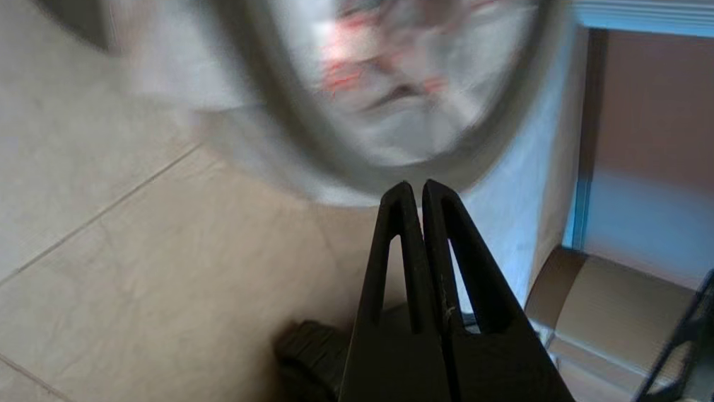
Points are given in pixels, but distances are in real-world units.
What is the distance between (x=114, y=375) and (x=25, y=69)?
281 mm

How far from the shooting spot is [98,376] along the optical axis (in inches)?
16.99

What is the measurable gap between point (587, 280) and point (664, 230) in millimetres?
238

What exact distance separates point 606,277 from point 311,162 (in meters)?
1.31

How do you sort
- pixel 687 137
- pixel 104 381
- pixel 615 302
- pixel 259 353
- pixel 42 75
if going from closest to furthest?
pixel 42 75, pixel 104 381, pixel 259 353, pixel 687 137, pixel 615 302

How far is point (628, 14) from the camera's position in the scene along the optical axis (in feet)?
2.10

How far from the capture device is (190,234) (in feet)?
1.49

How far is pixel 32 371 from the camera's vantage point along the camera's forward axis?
0.39 m

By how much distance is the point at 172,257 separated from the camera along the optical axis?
0.45 metres

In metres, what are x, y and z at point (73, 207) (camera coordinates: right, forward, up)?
(-0.223, 0.372, -0.005)

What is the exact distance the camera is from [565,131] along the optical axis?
3.628ft

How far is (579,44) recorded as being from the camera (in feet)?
3.32

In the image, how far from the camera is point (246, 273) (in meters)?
0.52

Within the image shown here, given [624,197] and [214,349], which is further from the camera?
[624,197]

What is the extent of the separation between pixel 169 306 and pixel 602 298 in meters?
1.14

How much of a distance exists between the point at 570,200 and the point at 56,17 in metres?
1.27

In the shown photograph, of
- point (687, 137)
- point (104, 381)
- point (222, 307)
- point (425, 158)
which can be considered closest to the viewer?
point (425, 158)

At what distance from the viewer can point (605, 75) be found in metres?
1.06

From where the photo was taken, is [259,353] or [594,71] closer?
[259,353]

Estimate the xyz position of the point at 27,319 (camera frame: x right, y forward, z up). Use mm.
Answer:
(-261, 373, -94)

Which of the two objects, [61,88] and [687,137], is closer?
[61,88]

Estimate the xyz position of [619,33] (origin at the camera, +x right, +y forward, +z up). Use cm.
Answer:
(57.9, 99.2, 36.9)

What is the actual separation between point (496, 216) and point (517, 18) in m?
0.74
